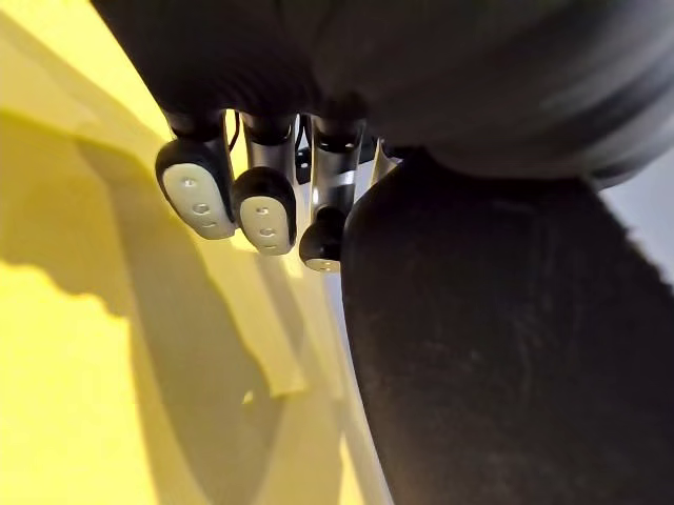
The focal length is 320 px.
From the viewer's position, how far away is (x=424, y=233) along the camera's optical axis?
64mm

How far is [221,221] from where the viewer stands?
11.7 centimetres

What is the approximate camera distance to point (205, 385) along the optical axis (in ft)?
0.389

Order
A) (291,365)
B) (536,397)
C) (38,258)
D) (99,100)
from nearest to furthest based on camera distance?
1. (536,397)
2. (38,258)
3. (99,100)
4. (291,365)

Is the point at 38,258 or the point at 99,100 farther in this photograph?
the point at 99,100

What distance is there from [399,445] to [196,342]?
88mm

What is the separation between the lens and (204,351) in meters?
0.123

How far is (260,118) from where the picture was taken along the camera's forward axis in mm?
95

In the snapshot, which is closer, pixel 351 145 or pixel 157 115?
pixel 351 145

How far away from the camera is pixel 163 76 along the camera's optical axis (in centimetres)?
6.8

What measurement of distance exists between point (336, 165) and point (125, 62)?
0.325 feet

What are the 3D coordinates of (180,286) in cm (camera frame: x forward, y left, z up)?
(12.3, 6.3, -0.9)

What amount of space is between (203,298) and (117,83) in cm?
8.9

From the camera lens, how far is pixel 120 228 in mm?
109

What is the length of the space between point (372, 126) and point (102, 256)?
0.092 meters

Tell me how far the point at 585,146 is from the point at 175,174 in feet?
0.318

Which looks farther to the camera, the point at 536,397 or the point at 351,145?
the point at 351,145

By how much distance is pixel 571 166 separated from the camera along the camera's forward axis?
5.1cm

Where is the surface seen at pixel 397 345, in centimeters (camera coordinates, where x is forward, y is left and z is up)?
(6.6, -1.1, -1.7)

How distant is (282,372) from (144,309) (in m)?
0.075

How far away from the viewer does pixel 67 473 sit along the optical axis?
0.249 ft

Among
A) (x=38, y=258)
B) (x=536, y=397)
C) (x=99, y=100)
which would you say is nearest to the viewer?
(x=536, y=397)

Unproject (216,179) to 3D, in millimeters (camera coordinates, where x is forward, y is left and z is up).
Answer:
(99, 40, 27)
